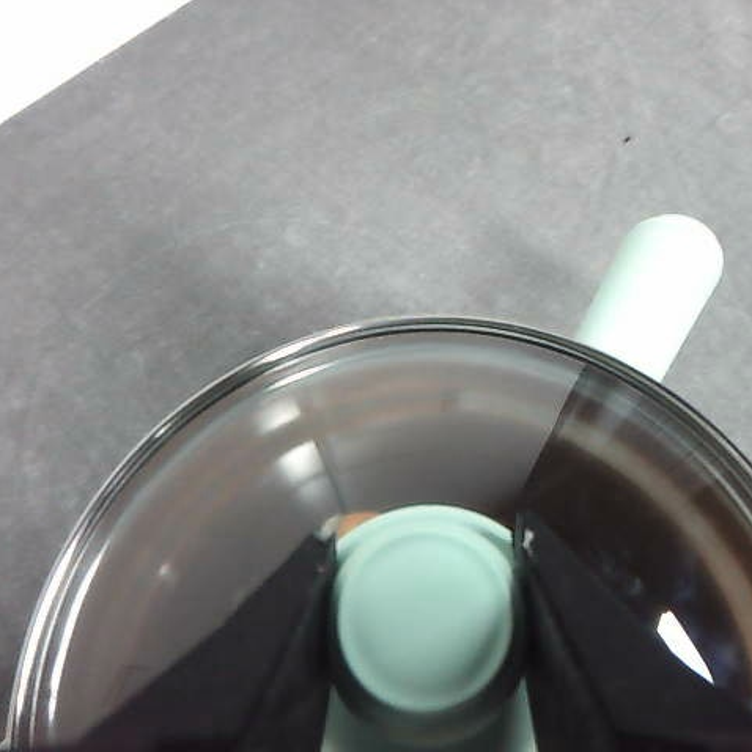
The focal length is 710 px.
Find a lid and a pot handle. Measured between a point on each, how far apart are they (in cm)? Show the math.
Lid: at (493, 420), depth ~ 17.1 cm
Pot handle: at (656, 287), depth ~ 21.5 cm
Offset in the image plane ~ 6.5 cm
Depth offset = 21.5 - 17.1 = 4.4 cm
Total distance = sqrt(offset in the image plane**2 + depth offset**2) = sqrt(6.5**2 + 4.4**2) = 7.8 cm
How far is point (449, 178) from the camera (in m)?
0.387
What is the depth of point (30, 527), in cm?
30.9
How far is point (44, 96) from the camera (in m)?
0.426
